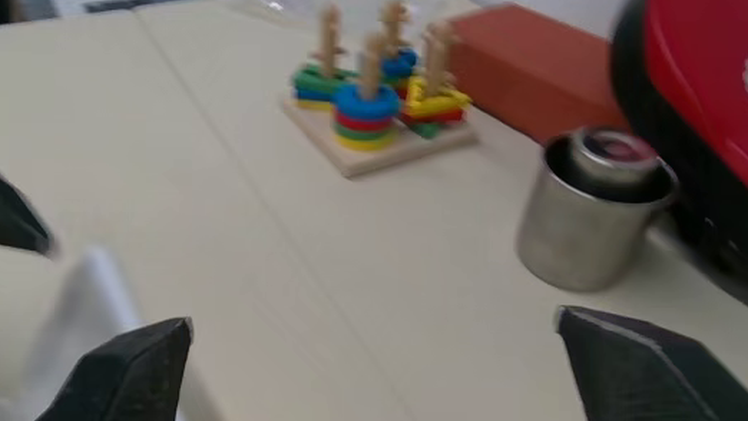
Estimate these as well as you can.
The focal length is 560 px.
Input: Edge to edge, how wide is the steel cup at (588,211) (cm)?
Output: 7.2 centimeters
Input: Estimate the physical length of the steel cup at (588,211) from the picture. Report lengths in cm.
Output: 10.2 centimeters
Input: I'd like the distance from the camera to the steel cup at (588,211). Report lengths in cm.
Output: 31.9 centimeters
